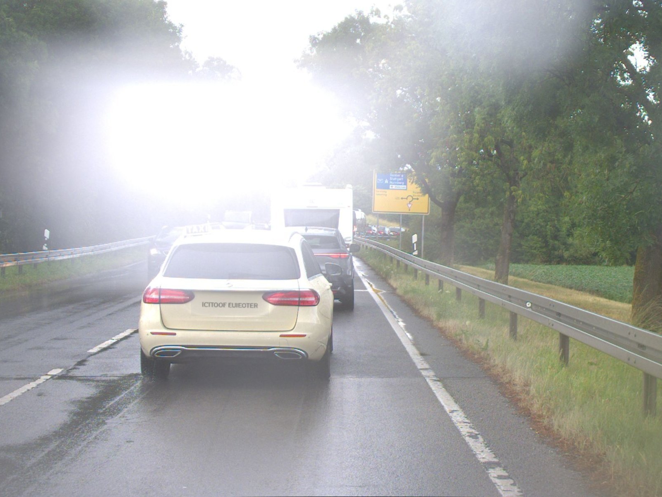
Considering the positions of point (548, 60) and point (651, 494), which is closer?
point (651, 494)

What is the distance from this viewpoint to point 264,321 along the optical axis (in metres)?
12.8

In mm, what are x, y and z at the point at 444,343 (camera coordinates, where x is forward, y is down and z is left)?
(18594, 1241, -1485)

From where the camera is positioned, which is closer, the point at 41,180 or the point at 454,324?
the point at 454,324

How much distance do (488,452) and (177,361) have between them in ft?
12.9

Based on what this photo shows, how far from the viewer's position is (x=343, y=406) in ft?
39.1

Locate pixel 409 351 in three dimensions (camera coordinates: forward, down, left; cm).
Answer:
(1718, 125, -96)

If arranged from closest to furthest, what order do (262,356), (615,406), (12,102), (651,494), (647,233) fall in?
(651,494) < (615,406) < (262,356) < (647,233) < (12,102)

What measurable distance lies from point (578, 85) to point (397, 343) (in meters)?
7.03

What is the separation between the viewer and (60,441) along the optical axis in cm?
980

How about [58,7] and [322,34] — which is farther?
[322,34]

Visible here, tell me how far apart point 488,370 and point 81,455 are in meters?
6.59

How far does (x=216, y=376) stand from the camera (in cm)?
1313

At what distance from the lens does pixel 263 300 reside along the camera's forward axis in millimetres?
12851

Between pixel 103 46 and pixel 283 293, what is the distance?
3968cm

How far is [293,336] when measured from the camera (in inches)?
504

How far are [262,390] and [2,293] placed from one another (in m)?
17.6

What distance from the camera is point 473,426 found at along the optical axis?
35.8 feet

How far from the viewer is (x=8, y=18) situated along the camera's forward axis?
43241 millimetres

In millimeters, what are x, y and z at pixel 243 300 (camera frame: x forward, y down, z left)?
(12841, 462, 787)

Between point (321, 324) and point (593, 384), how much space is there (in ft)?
8.24

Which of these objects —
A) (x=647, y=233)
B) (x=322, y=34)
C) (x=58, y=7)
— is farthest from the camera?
(x=322, y=34)

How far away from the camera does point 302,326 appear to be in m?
12.9
